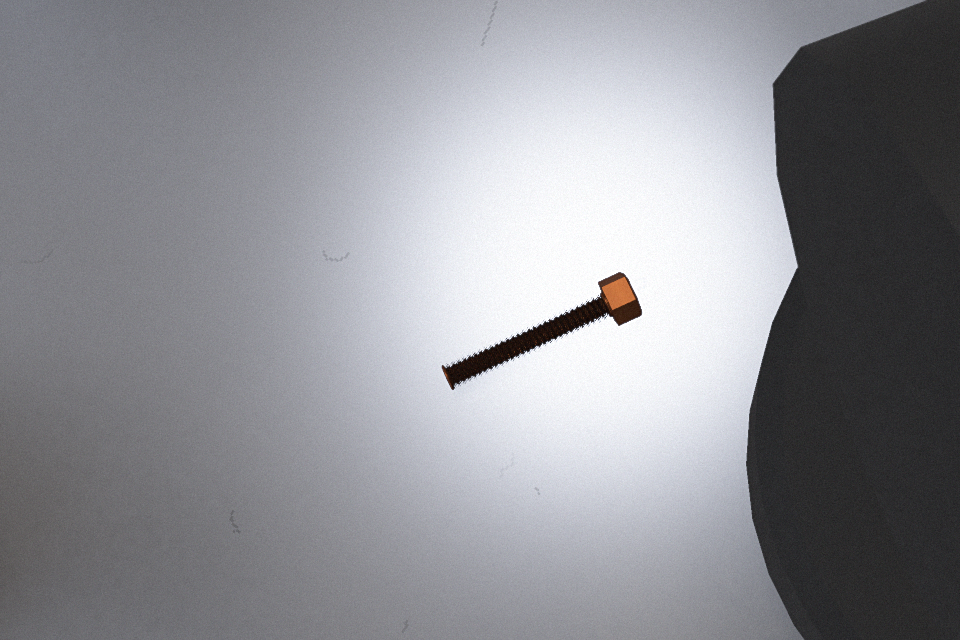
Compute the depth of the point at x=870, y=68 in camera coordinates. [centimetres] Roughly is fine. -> about 13 centimeters
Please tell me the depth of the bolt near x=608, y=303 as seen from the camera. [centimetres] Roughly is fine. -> about 28 centimeters
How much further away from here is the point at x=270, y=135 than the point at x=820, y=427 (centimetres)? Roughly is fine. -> about 6 centimeters
